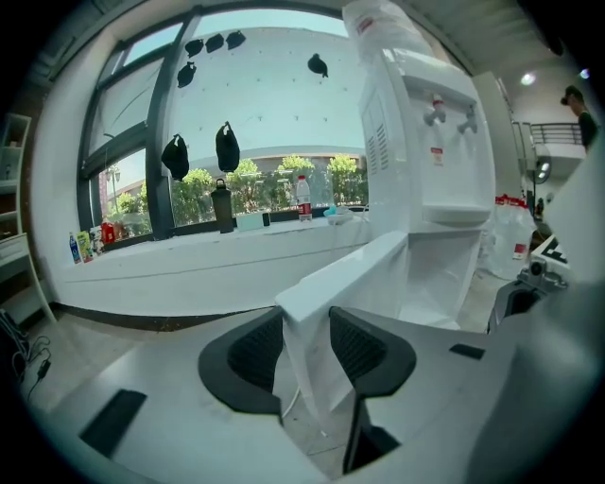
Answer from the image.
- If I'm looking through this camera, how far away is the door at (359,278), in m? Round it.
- 0.12 m.
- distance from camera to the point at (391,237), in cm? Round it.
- 21 cm.
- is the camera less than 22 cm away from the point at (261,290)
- Nope.
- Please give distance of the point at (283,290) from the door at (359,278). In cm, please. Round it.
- 43 cm.
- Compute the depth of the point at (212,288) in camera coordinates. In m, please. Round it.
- 0.44 m.
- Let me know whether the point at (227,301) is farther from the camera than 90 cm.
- Nope.
